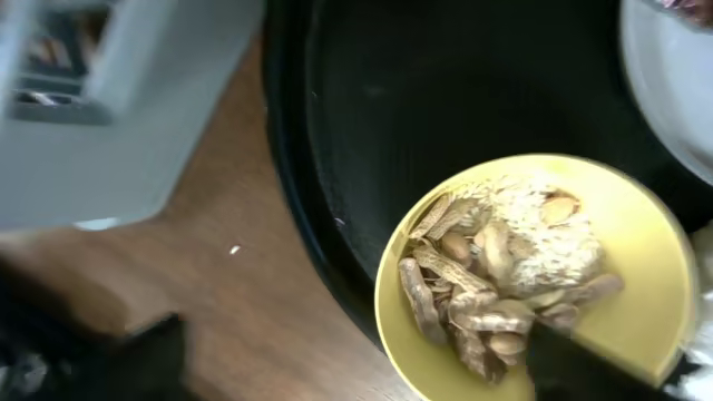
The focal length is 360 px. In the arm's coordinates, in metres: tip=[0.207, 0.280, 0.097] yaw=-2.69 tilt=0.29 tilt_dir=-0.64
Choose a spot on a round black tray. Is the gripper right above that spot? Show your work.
Round black tray: at (421, 88)
Going straight down, the gripper lands at: (380, 232)
Error right in the picture ≈ 0.019 m
Error up in the picture ≈ 0.075 m
Picture right, in the arm's axes = (cos(yaw), sin(yaw)) = (cos(-2.69), sin(-2.69)) = (-0.900, -0.436)
Picture up, in the arm's axes = (-sin(yaw), cos(yaw)) = (0.436, -0.900)
Move = error right × picture right + error up × picture up = 0.019 × (-0.900, -0.436) + 0.075 × (0.436, -0.900) = (0.016, -0.076) m
Target = tip + move = (0.207, 0.280) + (0.016, -0.076) = (0.223, 0.204) m
Length of the move = √(0.016² + (-0.076)²) = 0.078 m
Lined up (within 0.02 m)? 0.078 ≥ 0.02, so no
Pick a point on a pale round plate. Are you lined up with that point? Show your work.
Pale round plate: at (666, 48)
Going straight down, the gripper lands at: (380, 232)
Error right in the picture ≈ 0.125 m
Error up in the picture ≈ 0.091 m
Picture right, in the arm's axes = (cos(yaw), sin(yaw)) = (cos(-2.69), sin(-2.69)) = (-0.900, -0.436)
Picture up, in the arm's axes = (-sin(yaw), cos(yaw)) = (0.436, -0.900)
Move = error right × picture right + error up × picture up = 0.125 × (-0.900, -0.436) + 0.091 × (0.436, -0.900) = (-0.073, -0.136) m
Target = tip + move = (0.207, 0.280) + (-0.073, -0.136) = (0.134, 0.144) m
Length of the move = √((-0.073)² + (-0.136)²) = 0.154 m
Lined up (within 0.02 m)? 0.154 ≥ 0.02, so no
